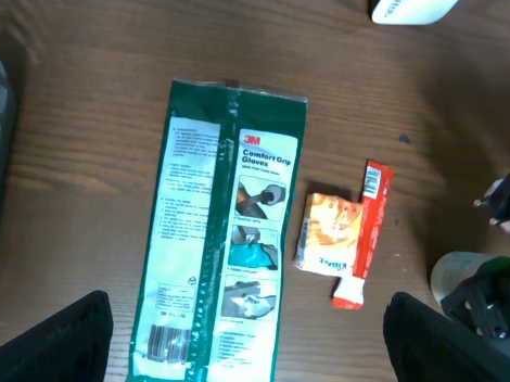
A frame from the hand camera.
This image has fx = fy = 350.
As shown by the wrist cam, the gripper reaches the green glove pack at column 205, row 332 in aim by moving down.
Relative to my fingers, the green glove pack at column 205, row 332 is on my left.
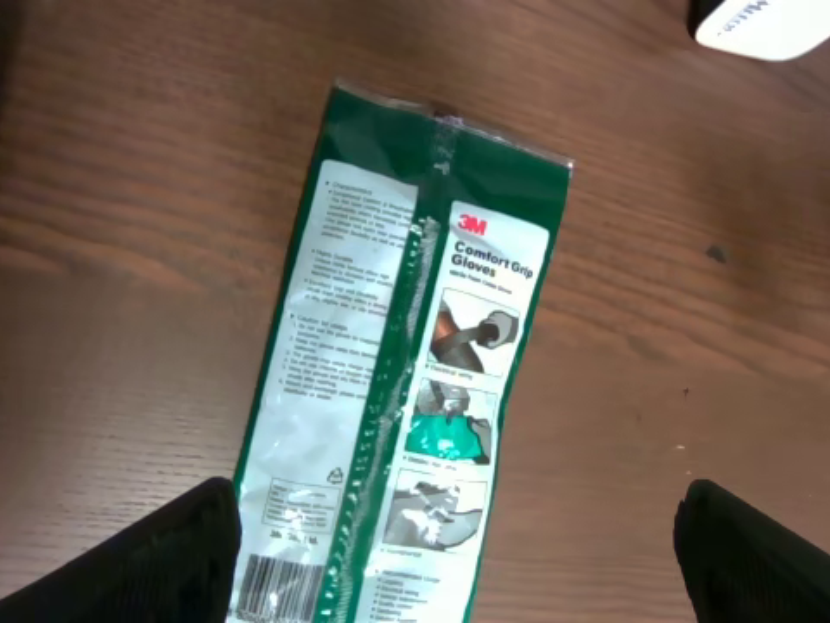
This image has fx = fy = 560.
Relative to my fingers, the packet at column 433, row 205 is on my left.
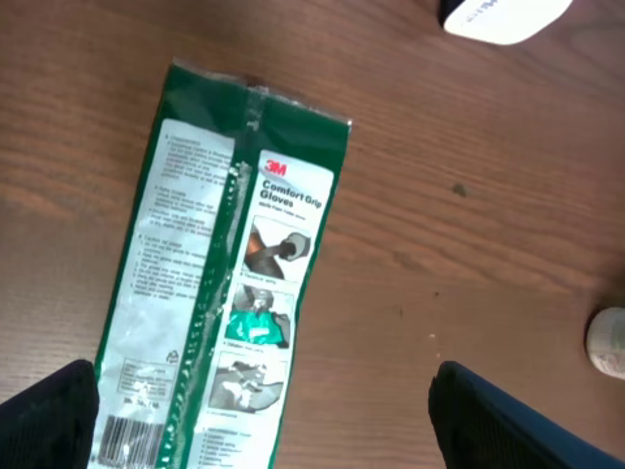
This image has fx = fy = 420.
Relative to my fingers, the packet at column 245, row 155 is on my left.
